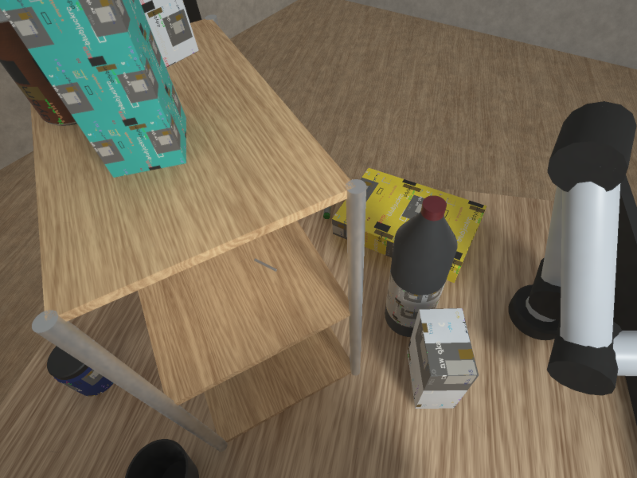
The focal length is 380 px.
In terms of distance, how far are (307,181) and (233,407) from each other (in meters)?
0.477

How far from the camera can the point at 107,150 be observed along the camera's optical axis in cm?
33.1

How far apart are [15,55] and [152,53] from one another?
0.457ft

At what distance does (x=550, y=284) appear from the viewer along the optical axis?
60.3 centimetres

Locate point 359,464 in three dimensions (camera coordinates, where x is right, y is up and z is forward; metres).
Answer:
(0.063, -0.346, 0.590)

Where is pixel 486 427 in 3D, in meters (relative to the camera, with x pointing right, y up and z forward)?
(0.266, -0.298, 0.608)

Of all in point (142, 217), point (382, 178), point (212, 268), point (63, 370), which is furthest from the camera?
point (382, 178)

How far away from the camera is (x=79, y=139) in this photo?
395 millimetres

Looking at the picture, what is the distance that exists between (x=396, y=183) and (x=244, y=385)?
53.4 centimetres

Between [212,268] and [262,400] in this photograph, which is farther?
[262,400]

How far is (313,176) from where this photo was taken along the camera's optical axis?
335 millimetres

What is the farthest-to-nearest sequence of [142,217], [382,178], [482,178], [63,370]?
[482,178], [382,178], [63,370], [142,217]

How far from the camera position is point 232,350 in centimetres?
47.6

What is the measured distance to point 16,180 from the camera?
7.360 feet

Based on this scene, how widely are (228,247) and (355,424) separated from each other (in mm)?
456

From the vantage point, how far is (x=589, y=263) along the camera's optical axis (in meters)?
0.464

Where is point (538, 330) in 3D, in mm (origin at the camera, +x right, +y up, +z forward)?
(381, -158, 665)

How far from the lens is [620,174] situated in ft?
1.362

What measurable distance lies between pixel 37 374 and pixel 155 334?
40.6cm

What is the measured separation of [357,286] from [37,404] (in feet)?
2.110

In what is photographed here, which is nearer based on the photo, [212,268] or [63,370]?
[212,268]

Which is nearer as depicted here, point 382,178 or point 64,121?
point 64,121

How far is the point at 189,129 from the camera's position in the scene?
0.391 metres
